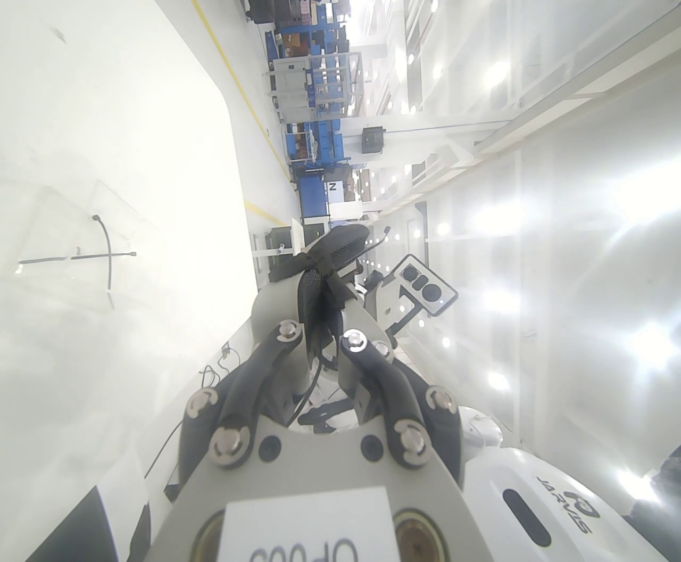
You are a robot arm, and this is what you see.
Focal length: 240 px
> Does the surface at 490,325 lie farther from the camera than the surface at 427,201? Format: JSON
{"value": false}
> Does the surface at 325,29 lie farther from the camera than the surface at 177,234? Format: JSON
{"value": true}
> Does the surface at 480,366 lie farther from the camera than the surface at 582,551? Format: JSON
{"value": true}
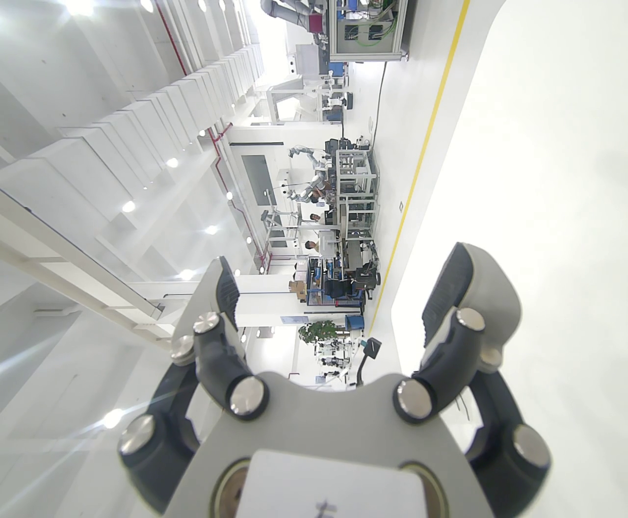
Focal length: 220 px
> Does the surface at 579,189 lie farther from the camera than the surface at 399,85? Format: JSON
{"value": false}
> Does the surface at 374,218 lie farther from the camera than the surface at 193,236? Format: JSON
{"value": false}
> Does the surface at 82,132 lie farther from the camera than the surface at 361,203? Format: JSON
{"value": false}
